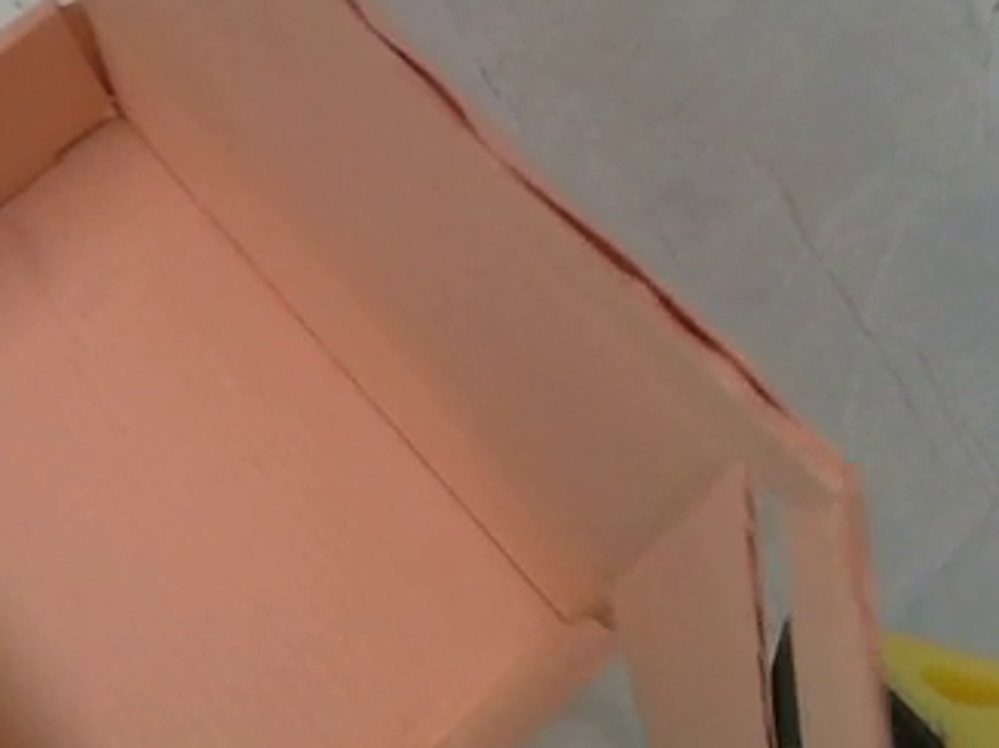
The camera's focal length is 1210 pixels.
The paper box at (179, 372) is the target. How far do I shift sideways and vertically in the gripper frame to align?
You'd move 34 mm left and 57 mm down.
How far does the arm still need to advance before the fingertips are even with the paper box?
Estimated 138 mm.
